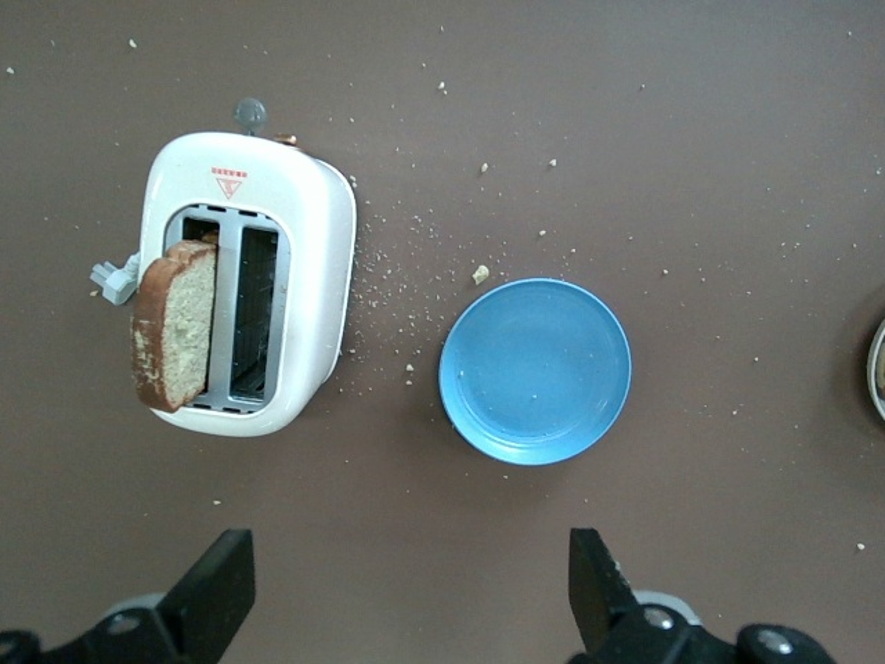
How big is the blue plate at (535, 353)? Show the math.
Physical span ≈ 19.7 cm
Opposite edges: (440, 371), (631, 371)
Apparent span = 631 - 440 = 191 px
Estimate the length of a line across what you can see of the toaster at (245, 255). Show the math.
Physical span ≈ 21.7 cm
Opposite edges: (223, 435), (260, 137)
Apparent span = √((260 - 223)² + (435 - 137)²) = 300 px
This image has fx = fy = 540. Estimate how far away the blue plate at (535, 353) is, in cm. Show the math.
Distance = focal length · physical span / apparent span = 540 · 19.7 / 191 = 55.7 cm
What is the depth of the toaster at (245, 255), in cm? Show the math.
Distance = focal length · physical span / apparent span = 540 · 21.7 / 300 = 39.1 cm
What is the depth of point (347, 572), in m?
0.610
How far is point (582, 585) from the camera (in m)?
0.136
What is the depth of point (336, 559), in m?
0.606
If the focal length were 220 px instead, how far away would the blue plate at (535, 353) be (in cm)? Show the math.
Distance = focal length · physical span / apparent span = 220 · 19.7 / 191 = 22.7 cm
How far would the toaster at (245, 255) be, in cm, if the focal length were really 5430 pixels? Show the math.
Distance = focal length · physical span / apparent span = 5430 · 21.7 / 300 = 392.8 cm
